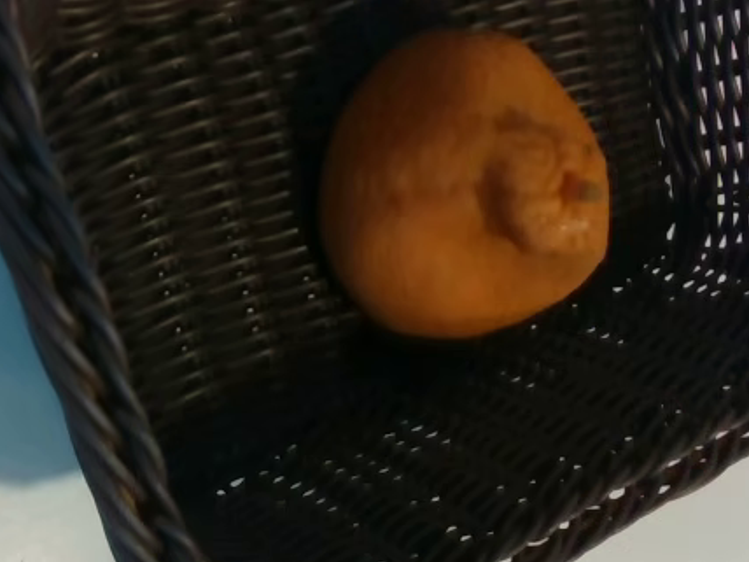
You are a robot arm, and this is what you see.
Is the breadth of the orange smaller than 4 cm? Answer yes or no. No.
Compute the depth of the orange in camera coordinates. Roughly 22.8 cm.
